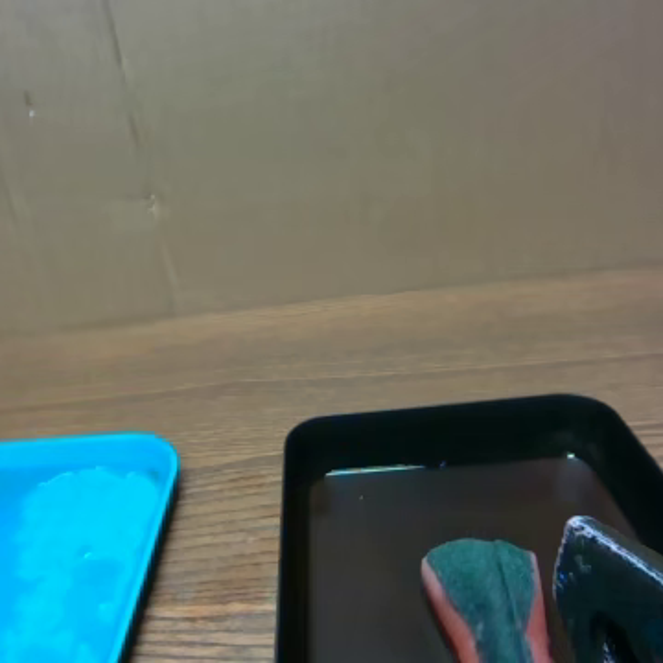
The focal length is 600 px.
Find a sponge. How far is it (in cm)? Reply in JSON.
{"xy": [479, 573], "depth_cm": 26.2}
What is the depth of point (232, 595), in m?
0.308
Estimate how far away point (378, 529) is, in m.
0.330
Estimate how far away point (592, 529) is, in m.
0.086
